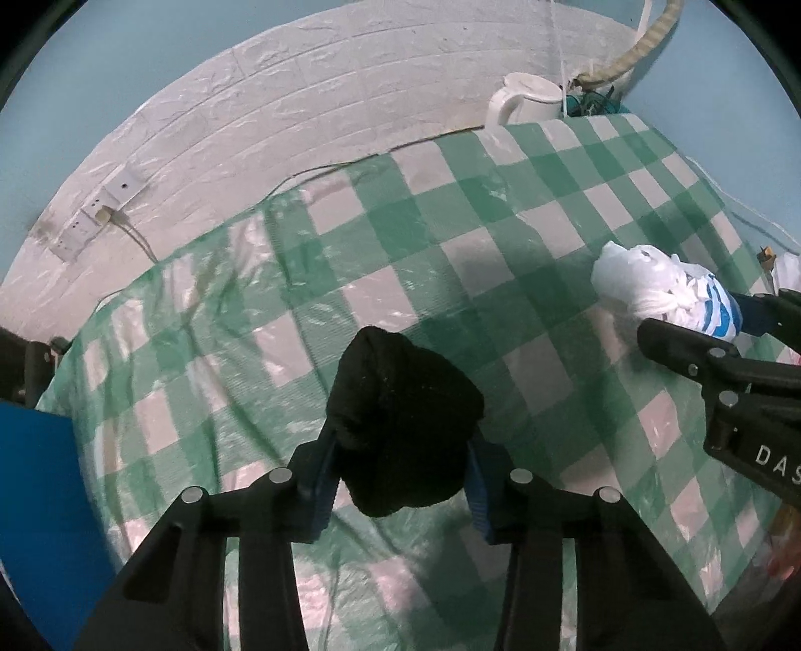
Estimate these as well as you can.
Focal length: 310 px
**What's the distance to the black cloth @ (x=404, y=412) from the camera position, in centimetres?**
9.0 centimetres

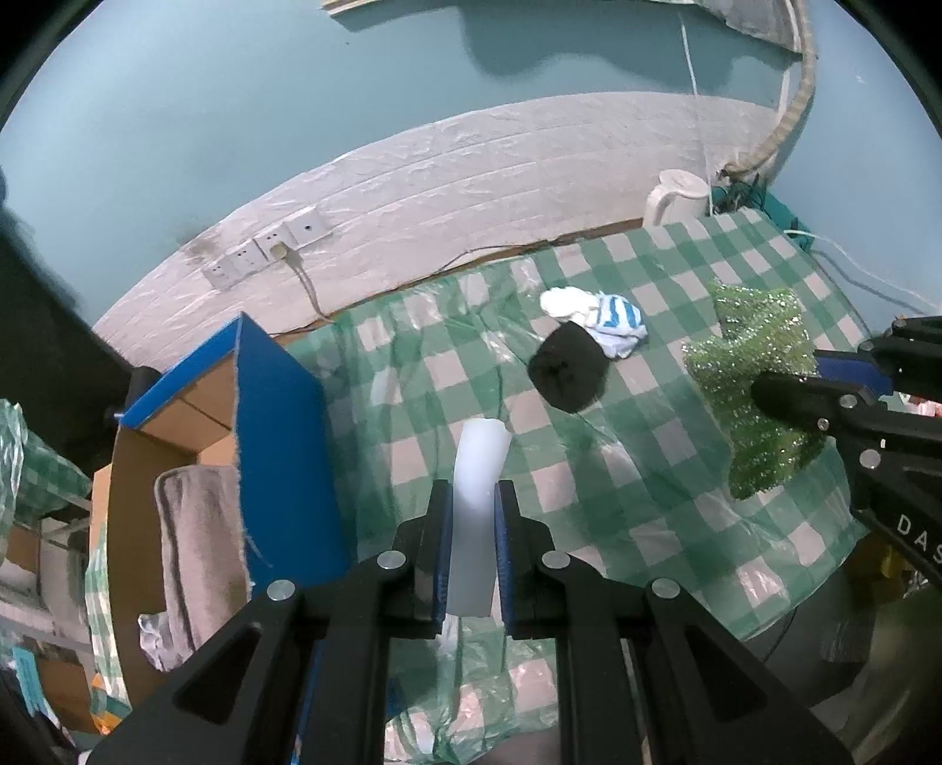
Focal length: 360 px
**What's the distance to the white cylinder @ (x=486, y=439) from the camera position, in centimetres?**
12.1 centimetres

